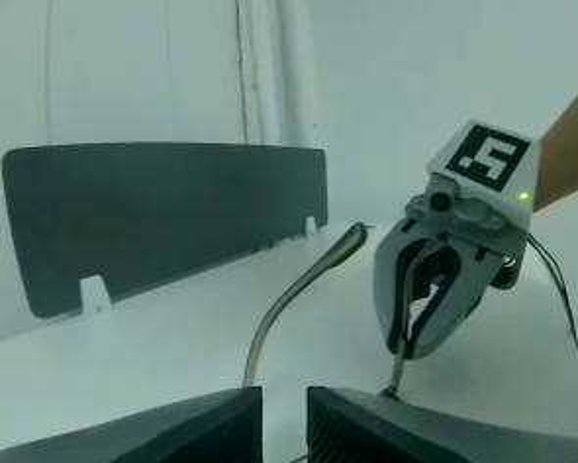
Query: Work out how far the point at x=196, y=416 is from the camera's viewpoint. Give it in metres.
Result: 0.071
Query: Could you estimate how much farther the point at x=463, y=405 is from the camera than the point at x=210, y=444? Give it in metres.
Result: 0.125
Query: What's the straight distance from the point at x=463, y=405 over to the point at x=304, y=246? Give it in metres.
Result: 0.596
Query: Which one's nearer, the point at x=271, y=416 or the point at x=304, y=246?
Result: point at x=271, y=416
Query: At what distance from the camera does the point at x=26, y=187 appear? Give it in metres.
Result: 0.329
